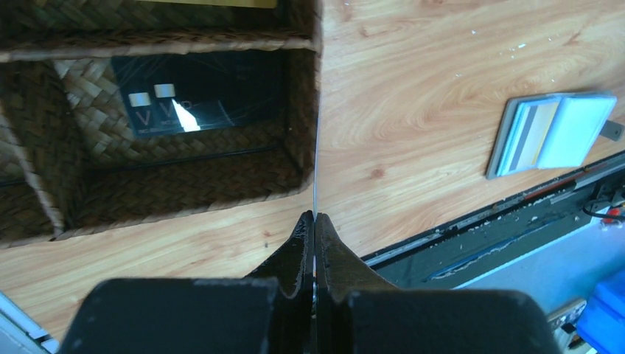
- camera-nearest of pixel column 318, row 108 and pixel column 19, row 254: pixel column 318, row 108
- sensor-to-pixel column 509, row 207 distance: 47.9cm
- depth diff pixel column 452, row 234 - pixel column 136, row 193: 23.9cm
- pixel column 339, row 78 depth (from camera): 27.2cm
- camera-to-pixel column 403, row 32 distance: 27.2cm
